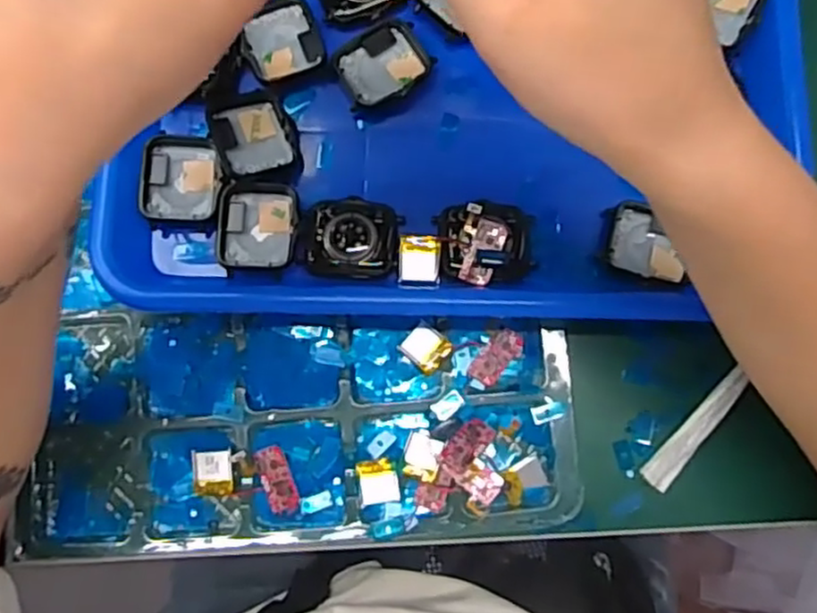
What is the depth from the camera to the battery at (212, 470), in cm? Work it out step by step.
Edges: (213, 450), (213, 496)
Actual size parallel to the image plane ≈ 2.1 cm
Size in pixels = 496 - 450 = 46 px
Focal length ≈ 710 px
Depth = focal length × actual size / size in pixels = 710 × 2.1 / 46 = 32.4 cm
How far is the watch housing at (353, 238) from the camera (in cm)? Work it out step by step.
Edges: (303, 238), (399, 238)
Actual size parallel to the image plane ≈ 4.4 cm
Size in pixels = 399 - 303 = 96 px
Depth = focal length × actual size / size in pixels = 710 × 4.4 / 96 = 32.5 cm
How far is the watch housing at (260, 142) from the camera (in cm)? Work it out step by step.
Edges: (209, 134), (299, 134)
Actual size parallel to the image plane ≈ 4.2 cm
Size in pixels = 299 - 209 = 90 px
Depth = focal length × actual size / size in pixels = 710 × 4.2 / 90 = 33.1 cm
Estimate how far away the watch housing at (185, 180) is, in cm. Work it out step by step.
Edges: (180, 136), (180, 224)
Actual size parallel to the image plane ≈ 4.2 cm
Size in pixels = 224 - 136 = 88 px
Depth = focal length × actual size / size in pixels = 710 × 4.2 / 88 = 33.9 cm
